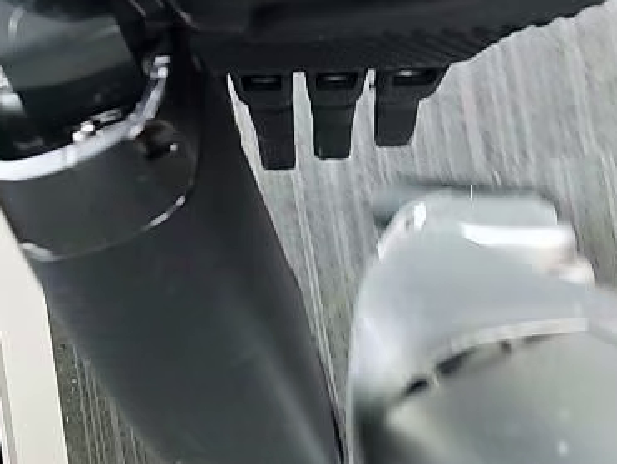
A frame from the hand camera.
quick q: the surface at (x=446, y=27) farther from cam than the surface at (x=547, y=355)?
Answer:
No.
Need depth of the surface at (x=569, y=93) from the camera.
Answer:
604 millimetres.
Please report the distance between the lens and the surface at (x=107, y=270).
Answer:
65 millimetres.
Determine whether the surface at (x=493, y=83) is positioned farther from the camera than the surface at (x=65, y=140).
Answer:
Yes.
Please report the distance between the lens and the surface at (x=100, y=320).
Answer:
70 millimetres.
How far from the surface at (x=446, y=27) is the surface at (x=493, y=83)?
Answer:
616 millimetres.
